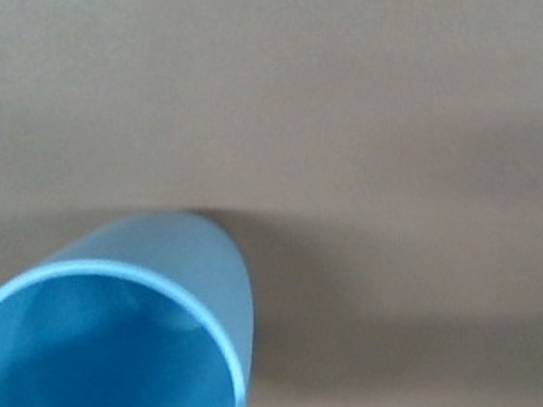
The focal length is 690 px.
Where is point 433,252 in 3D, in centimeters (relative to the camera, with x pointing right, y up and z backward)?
(6.6, -2.0, -27.5)

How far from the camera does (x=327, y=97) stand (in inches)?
10.43

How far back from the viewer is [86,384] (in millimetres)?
254

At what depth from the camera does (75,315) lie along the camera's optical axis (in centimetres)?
26.8

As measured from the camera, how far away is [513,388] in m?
0.284

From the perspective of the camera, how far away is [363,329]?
0.286 meters

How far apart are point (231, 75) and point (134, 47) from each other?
37mm

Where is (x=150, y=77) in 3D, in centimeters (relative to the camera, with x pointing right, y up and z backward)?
(-4.5, 4.7, -27.1)

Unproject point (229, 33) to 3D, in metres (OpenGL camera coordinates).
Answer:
(-0.015, 0.063, -0.264)

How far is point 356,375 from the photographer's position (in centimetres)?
29.1

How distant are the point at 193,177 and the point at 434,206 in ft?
0.314

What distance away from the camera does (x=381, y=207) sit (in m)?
0.273

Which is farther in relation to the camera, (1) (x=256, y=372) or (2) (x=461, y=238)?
(1) (x=256, y=372)

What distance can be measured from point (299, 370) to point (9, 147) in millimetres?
146

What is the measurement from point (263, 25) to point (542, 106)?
110 mm

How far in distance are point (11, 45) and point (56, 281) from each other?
0.297 feet

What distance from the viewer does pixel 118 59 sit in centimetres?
27.1

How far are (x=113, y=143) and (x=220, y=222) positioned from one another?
0.167 ft

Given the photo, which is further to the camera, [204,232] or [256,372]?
[256,372]

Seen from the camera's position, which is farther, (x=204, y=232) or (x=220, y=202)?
(x=220, y=202)

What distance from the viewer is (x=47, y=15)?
0.270 m
